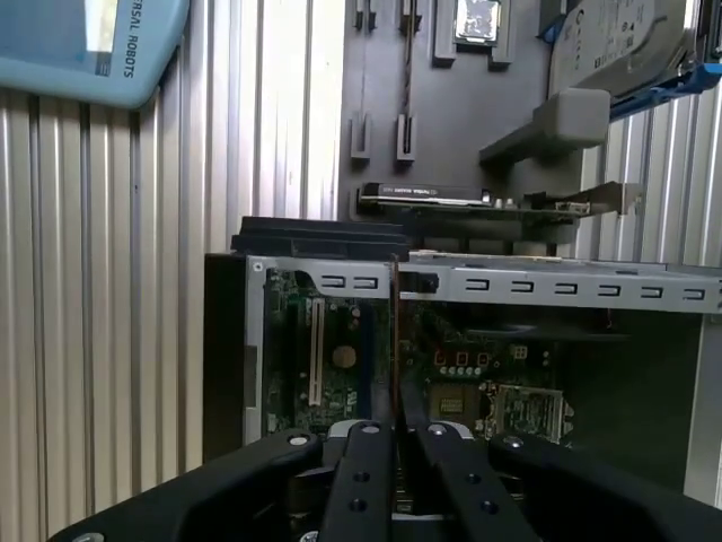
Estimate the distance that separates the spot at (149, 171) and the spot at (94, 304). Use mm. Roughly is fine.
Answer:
121 millimetres
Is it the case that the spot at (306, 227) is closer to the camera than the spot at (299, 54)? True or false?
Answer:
true
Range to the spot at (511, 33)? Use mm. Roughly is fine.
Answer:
355 millimetres
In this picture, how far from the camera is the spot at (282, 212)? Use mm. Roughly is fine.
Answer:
373 millimetres
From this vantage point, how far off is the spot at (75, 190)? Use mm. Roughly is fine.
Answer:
363 millimetres
